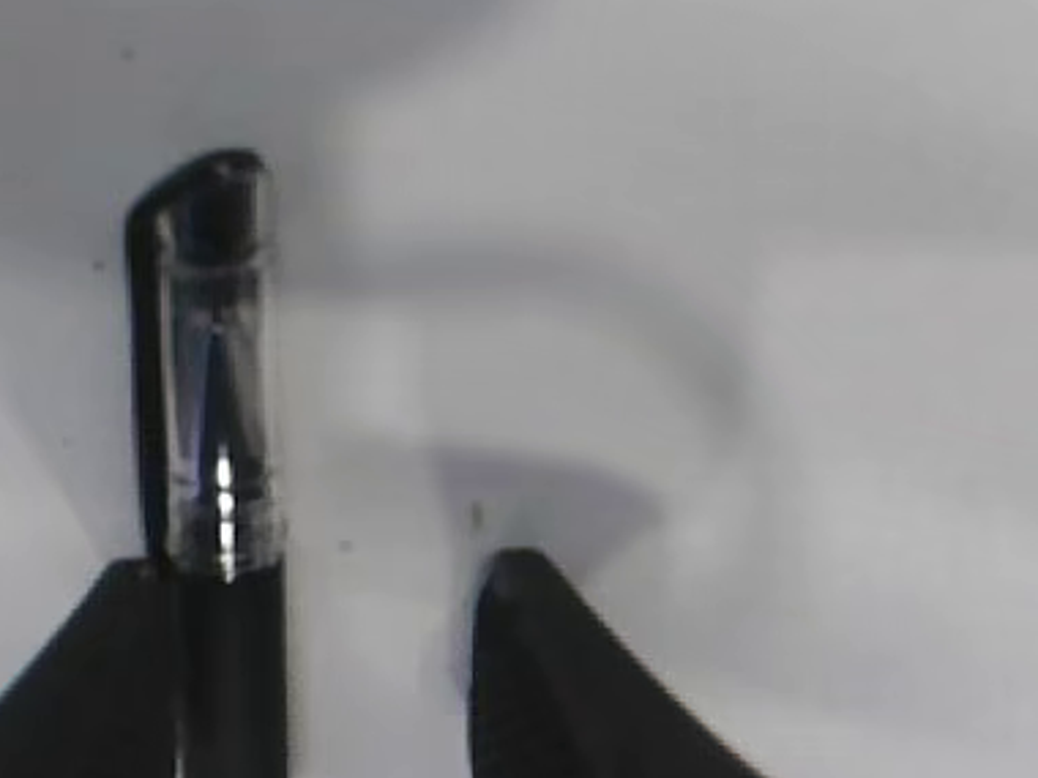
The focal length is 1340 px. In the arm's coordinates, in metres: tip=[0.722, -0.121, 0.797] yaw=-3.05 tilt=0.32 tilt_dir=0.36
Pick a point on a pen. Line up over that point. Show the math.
Pen: at (214, 533)
Spot straight below the gripper: (317, 593)
Offset right in the picture ≈ -0.006 m
Offset up in the picture ≈ 0.012 m
Picture right, in the arm's axes = (cos(yaw), sin(yaw)) = (cos(-3.05), sin(-3.05)) = (-0.996, -0.091)
Picture up, in the arm's axes = (-sin(yaw), cos(yaw)) = (0.091, -0.996)
Move = offset right · picture right + offset up · picture up = -0.006 · (-0.996, -0.091) + 0.012 · (0.091, -0.996) = (0.007, -0.011) m
New position = tip + move = (0.722, -0.121) + (0.007, -0.011) = (0.729, -0.132) m
Length of the move = √(0.007² + (-0.011)²) = 0.013 m
Lined up to begin with (within 0.02 m)? 0.013 < 0.02, so yes
